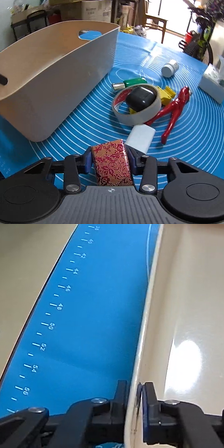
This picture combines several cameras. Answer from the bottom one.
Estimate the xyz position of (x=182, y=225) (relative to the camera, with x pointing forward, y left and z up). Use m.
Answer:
(0.271, -0.071, 0.113)

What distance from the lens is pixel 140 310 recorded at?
24.4 centimetres

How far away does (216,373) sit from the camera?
0.217 metres

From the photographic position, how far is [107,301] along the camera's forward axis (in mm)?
249

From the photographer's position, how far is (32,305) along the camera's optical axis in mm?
776

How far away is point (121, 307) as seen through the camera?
0.805 feet

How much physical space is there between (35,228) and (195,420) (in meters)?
0.945

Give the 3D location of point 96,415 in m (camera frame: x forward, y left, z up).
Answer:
(0.100, 0.006, -0.028)

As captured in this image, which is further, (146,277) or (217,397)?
(146,277)

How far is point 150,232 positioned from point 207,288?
0.086 metres

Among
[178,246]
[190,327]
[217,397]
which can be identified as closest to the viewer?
[217,397]

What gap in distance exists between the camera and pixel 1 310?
77.0cm

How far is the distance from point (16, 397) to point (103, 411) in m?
0.135

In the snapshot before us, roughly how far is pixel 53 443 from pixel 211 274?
22.9 centimetres

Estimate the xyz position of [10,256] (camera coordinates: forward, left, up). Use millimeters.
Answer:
(852, 325, 248)

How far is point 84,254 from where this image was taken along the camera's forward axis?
0.271 meters

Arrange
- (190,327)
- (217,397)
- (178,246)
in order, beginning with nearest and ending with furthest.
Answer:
1. (217,397)
2. (190,327)
3. (178,246)

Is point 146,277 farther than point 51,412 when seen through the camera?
Yes

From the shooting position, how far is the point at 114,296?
0.251m

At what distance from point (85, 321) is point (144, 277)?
0.069 metres

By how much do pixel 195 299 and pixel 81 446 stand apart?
0.198 meters

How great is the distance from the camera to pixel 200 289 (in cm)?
24.8
